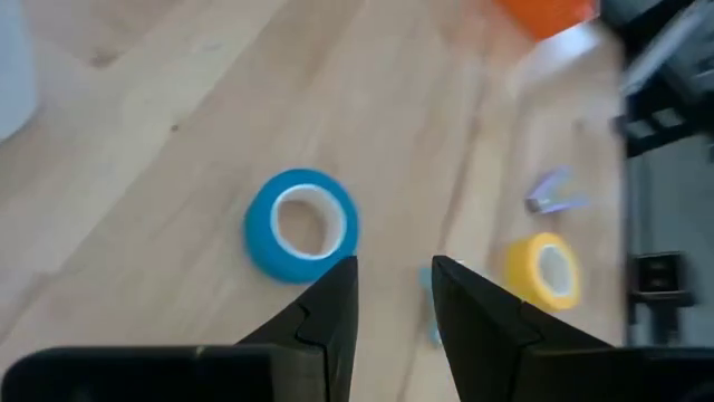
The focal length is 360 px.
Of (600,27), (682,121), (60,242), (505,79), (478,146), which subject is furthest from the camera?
(682,121)

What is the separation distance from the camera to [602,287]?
35.0 centimetres

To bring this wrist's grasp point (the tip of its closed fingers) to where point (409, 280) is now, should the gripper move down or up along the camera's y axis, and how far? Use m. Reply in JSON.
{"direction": "down", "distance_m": 0.032}

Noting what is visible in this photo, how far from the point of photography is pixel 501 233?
11.91 inches

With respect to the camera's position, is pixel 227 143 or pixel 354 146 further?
pixel 354 146

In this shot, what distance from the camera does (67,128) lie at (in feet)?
0.57

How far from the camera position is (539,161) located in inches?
14.33

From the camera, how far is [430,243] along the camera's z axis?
0.26 metres

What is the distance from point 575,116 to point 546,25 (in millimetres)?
113

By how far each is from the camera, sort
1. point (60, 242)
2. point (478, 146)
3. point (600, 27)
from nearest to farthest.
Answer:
1. point (60, 242)
2. point (478, 146)
3. point (600, 27)

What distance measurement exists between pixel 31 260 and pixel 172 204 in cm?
6.0

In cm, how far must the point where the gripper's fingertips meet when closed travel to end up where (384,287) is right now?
12.7

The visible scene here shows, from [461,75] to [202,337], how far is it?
30.7 centimetres

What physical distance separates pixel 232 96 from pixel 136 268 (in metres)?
0.11

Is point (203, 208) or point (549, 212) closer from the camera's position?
point (203, 208)

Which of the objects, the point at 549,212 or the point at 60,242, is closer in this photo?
the point at 60,242

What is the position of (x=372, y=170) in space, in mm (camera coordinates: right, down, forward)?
(9, -24, 257)

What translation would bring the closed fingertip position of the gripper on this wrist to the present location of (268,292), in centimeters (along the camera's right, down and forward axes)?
(-6.0, 2.9, 8.7)

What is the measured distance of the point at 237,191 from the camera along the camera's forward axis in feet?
0.67

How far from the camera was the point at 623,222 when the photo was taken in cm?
40.8

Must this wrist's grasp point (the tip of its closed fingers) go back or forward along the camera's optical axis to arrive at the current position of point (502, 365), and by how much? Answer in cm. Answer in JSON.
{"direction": "back", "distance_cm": 4.5}

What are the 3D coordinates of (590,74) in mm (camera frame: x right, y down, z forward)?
(314, -177, 486)

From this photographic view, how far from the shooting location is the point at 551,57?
0.45 meters

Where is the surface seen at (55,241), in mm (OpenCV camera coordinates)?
(-135, 17, 159)

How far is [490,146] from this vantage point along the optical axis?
332 mm

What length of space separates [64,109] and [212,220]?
88 mm

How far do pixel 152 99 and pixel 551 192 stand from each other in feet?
1.11
